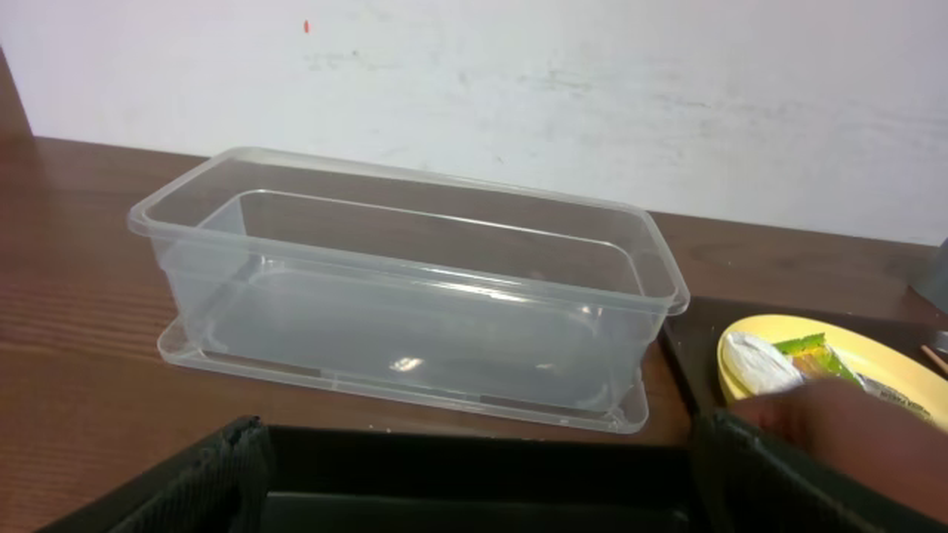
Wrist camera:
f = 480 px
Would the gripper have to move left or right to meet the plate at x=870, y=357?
right
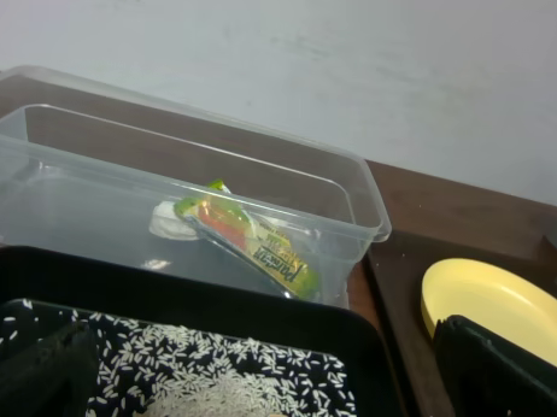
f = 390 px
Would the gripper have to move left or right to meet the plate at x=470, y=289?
right
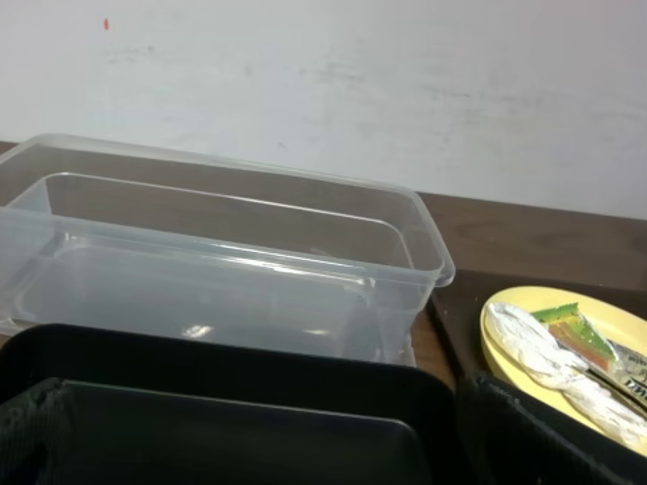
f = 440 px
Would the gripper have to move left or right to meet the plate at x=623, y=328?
right
